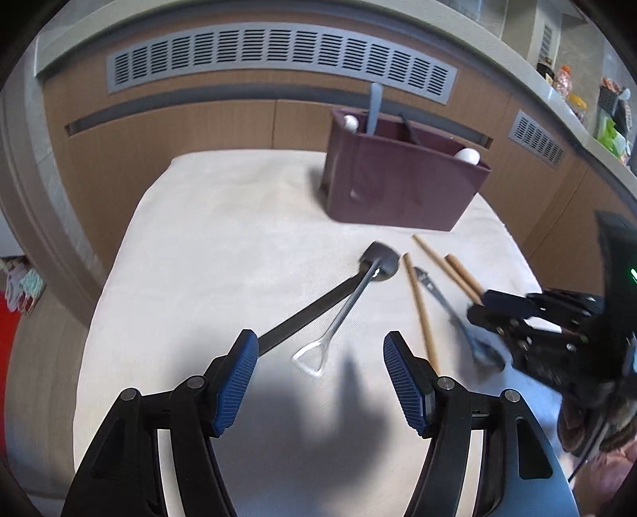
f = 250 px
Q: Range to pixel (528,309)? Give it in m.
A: 0.137 m
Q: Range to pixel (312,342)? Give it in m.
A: 0.171 m
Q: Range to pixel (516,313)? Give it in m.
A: 0.143 m
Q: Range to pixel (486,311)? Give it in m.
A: 0.166 m
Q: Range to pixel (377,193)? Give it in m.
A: 0.235 m
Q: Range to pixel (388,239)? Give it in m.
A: 0.260 m
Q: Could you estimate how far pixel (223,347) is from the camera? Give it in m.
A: 0.157 m
